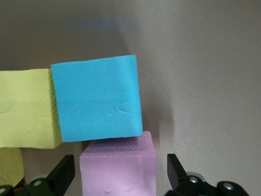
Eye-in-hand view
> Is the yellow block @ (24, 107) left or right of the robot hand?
Should be left.
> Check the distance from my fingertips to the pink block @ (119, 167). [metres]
Around 0.048 m to the pink block @ (119, 167).
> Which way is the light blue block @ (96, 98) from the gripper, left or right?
I'm going with left.
